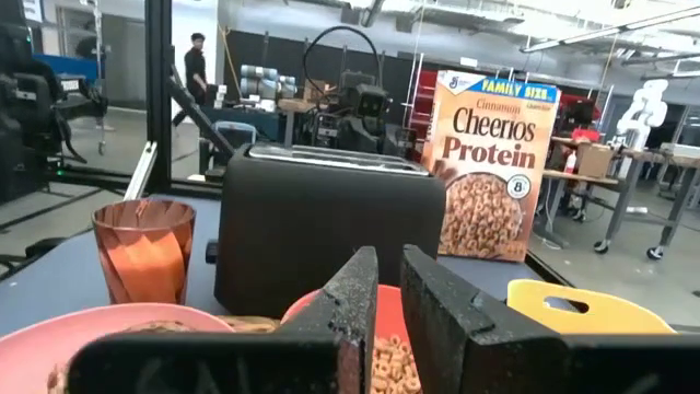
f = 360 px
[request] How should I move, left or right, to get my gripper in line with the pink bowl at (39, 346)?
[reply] left
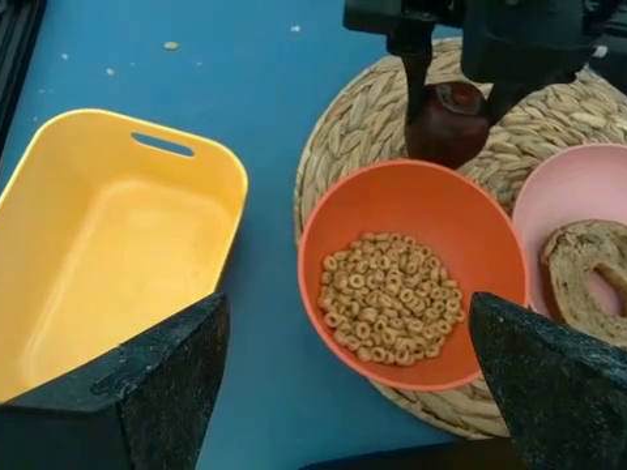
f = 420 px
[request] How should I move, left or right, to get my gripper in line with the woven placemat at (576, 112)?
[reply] right
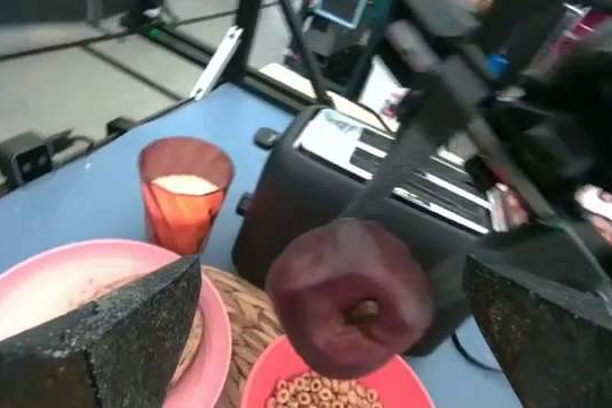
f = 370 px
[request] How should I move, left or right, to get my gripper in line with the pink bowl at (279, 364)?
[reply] left
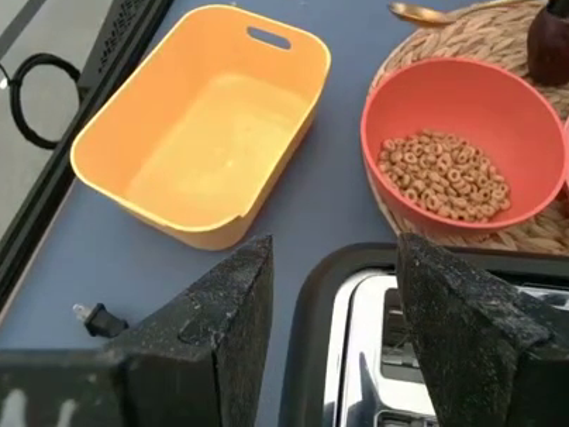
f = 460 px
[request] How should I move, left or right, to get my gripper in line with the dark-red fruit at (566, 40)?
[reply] right
